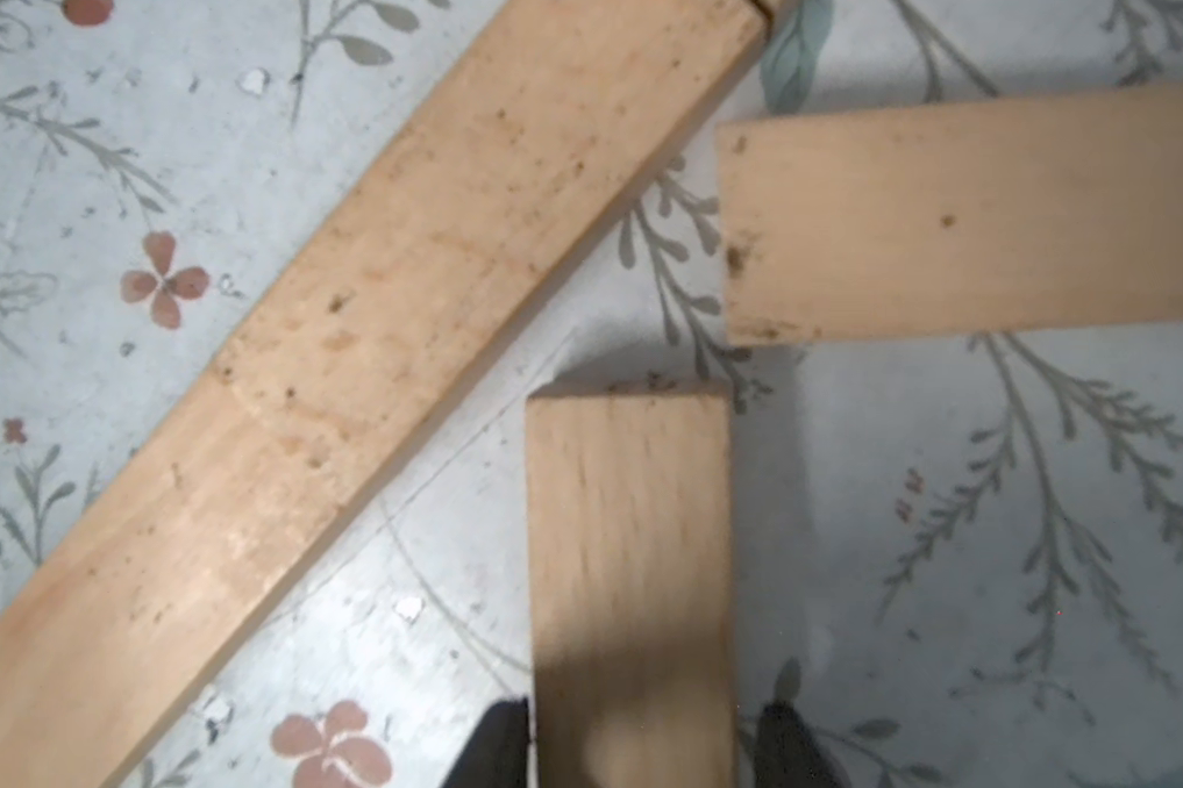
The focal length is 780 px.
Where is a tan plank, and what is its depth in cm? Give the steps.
Location: (600, 67)
Opposite edges: (228, 342), (387, 476)
Span in pixels = sqrt((387 - 228)**2 + (476 - 342)**2) = 208 px
Real span ~ 2.5 cm
Distance = focal length * real span / span in pixels = 780 * 2.5 / 208 = 9.4 cm
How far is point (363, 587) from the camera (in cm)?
11.1
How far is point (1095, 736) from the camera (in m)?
0.10
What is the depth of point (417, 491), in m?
0.11
